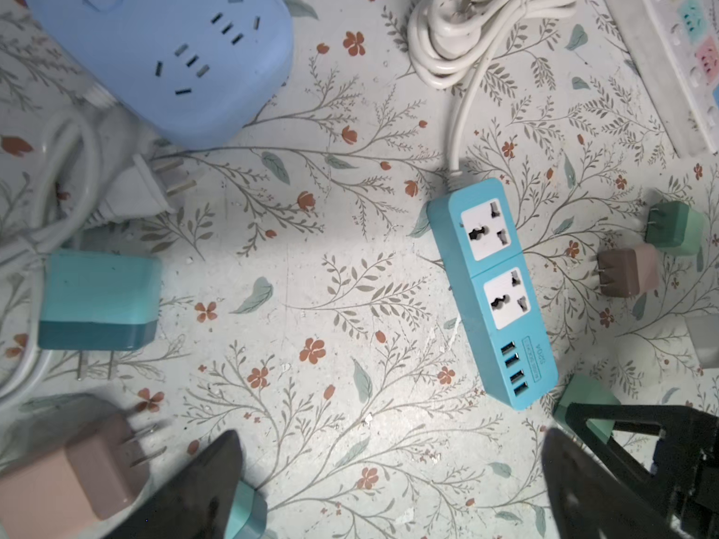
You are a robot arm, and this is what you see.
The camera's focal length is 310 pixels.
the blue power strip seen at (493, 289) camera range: 215 mm.
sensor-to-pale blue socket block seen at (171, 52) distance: 167 mm.
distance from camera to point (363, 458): 224 mm.
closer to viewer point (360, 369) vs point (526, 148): Point (360, 369).
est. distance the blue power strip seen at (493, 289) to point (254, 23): 209 mm.
